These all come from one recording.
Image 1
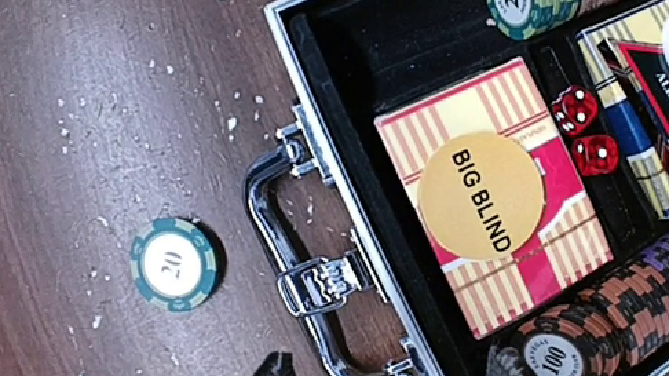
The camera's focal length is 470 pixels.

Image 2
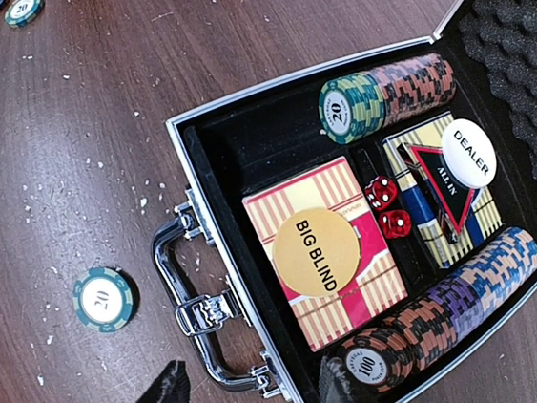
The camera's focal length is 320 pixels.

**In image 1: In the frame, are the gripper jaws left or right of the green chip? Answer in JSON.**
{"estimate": "right"}

